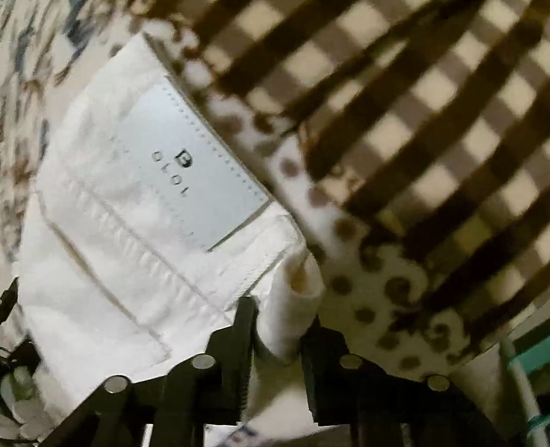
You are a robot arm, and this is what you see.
(1) Compare the depth of the spot at pixel (x=197, y=144) and the spot at pixel (x=361, y=398). Which is farther? Return JSON.
Solution: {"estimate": "spot at pixel (x=197, y=144)"}
(2) please estimate depth for the spot at pixel (x=186, y=111)
Answer in millimetres. Return JSON.
Solution: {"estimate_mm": 115}
(3) Work out how far the spot at pixel (x=318, y=213) is from the camera's viewpoint. Answer in millimetres. Return JSON.
Solution: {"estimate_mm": 120}
(4) What distance is the spot at pixel (x=258, y=217) from the camera at in millimetres? Return JSON.
Solution: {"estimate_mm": 121}
(5) Say the depth of the spot at pixel (x=313, y=188). Answer in millimetres. Return JSON.
Solution: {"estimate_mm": 119}
